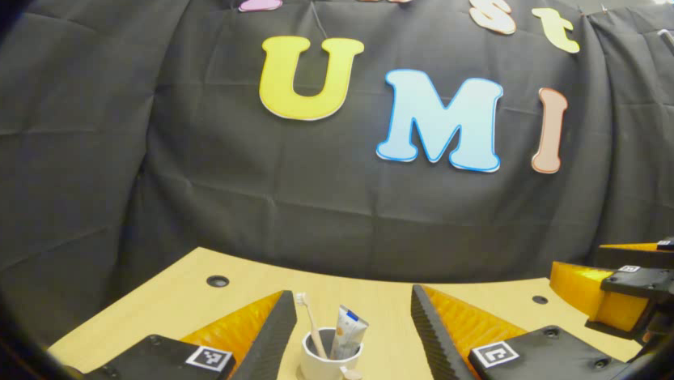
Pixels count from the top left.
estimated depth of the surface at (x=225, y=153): 87cm
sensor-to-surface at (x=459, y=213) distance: 83cm
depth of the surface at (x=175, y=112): 87cm
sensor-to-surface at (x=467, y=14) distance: 72cm
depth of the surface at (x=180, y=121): 87cm
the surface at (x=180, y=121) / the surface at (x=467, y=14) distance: 127cm
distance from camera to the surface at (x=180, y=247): 94cm
